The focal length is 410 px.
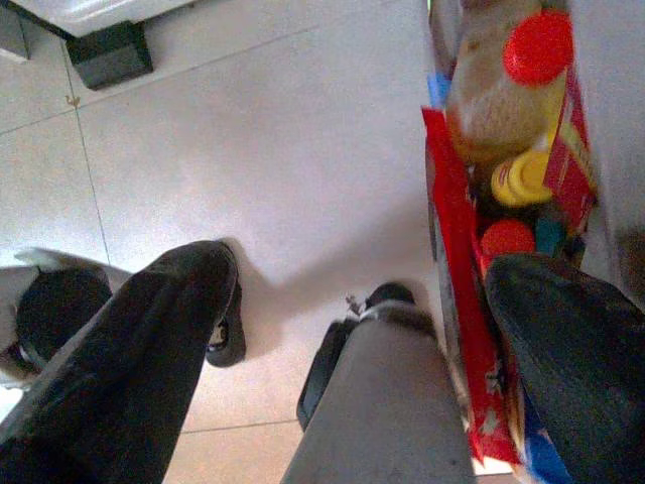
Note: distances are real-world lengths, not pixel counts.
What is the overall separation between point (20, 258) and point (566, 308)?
1.427 ft

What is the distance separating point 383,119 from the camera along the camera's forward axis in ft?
1.978

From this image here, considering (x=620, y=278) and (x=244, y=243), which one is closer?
(x=620, y=278)

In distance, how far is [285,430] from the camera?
65.5cm

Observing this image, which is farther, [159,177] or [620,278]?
[159,177]

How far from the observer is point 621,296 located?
6.9 centimetres

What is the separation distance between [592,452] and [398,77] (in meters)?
0.598

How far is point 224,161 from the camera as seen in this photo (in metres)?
0.654

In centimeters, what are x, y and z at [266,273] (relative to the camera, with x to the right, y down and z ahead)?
(-8.8, 5.7, 64.6)

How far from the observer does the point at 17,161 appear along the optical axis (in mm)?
725

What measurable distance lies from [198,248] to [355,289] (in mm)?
539

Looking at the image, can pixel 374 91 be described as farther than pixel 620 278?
Yes

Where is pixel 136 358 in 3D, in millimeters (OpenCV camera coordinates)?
(-27, 18, 60)

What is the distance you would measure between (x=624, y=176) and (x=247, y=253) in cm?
59.0

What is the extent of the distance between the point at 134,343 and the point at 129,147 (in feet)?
2.313

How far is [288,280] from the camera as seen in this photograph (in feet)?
2.098

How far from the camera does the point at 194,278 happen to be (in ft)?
0.259

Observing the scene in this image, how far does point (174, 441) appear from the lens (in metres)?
0.074

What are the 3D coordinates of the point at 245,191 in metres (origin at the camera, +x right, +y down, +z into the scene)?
(-0.122, -0.074, 0.650)

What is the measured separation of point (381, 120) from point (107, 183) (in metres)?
0.467

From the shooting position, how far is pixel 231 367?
0.665 meters
